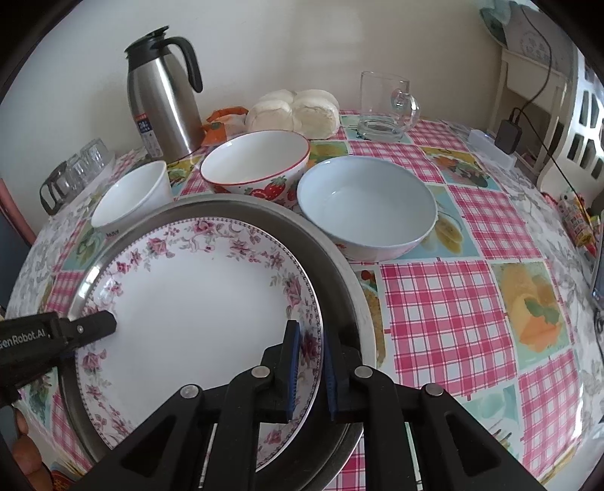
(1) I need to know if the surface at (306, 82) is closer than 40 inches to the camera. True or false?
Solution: True.
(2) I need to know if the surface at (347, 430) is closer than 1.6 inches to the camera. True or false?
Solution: False.
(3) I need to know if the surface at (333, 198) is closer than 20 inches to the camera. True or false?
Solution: True.
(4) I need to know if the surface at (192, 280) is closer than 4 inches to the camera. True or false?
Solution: False.
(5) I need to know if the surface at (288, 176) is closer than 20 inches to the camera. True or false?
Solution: True.
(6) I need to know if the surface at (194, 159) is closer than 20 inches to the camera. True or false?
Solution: True.
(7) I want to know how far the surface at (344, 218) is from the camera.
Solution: 7.7 inches.
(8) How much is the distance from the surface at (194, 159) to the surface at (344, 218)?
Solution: 12.3 inches.
